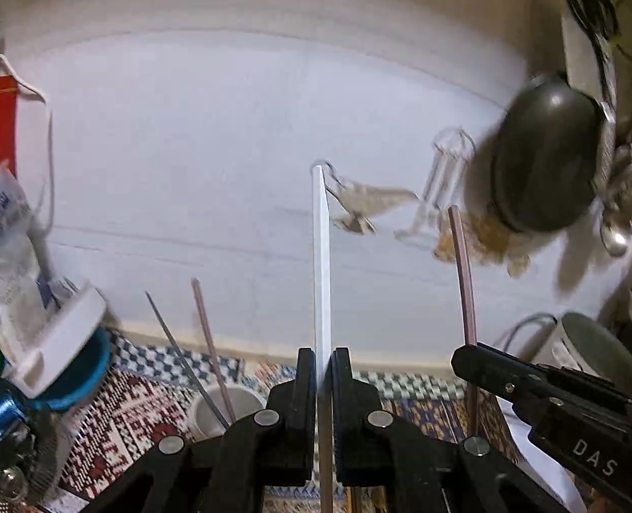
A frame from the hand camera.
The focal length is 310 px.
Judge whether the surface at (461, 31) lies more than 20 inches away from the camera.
no
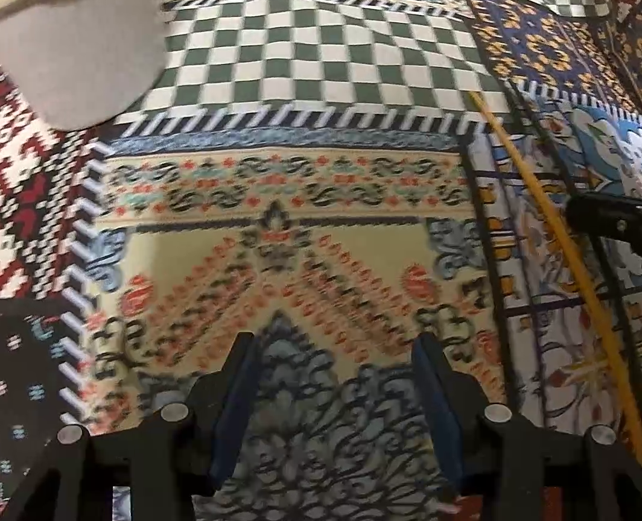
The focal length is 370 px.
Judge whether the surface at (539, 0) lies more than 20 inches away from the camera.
no
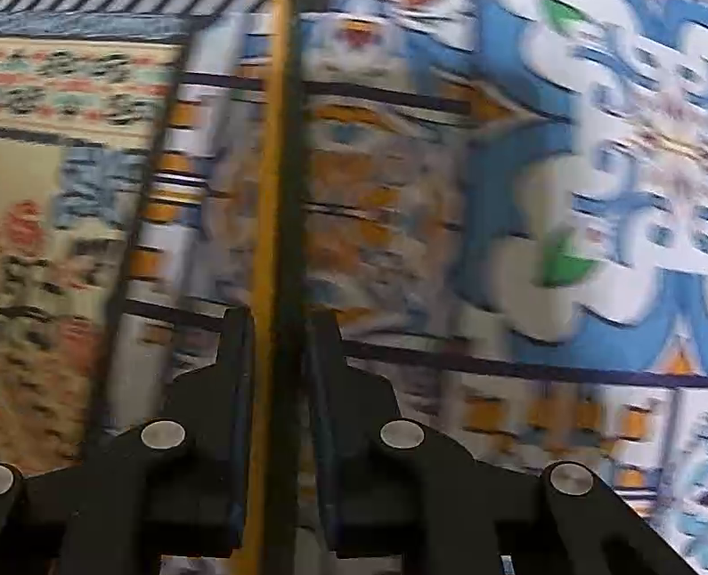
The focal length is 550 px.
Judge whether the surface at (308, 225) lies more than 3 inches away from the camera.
yes
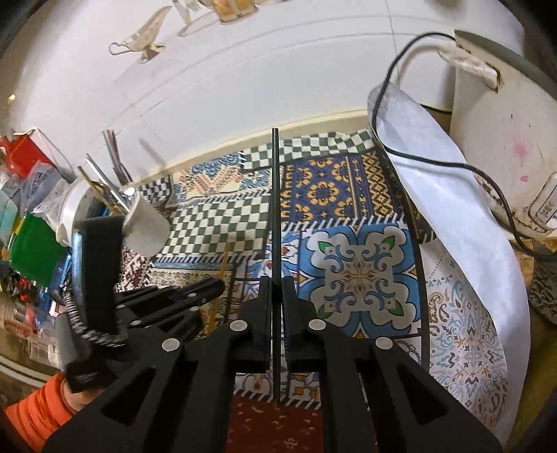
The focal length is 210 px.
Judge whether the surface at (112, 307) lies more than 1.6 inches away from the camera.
yes
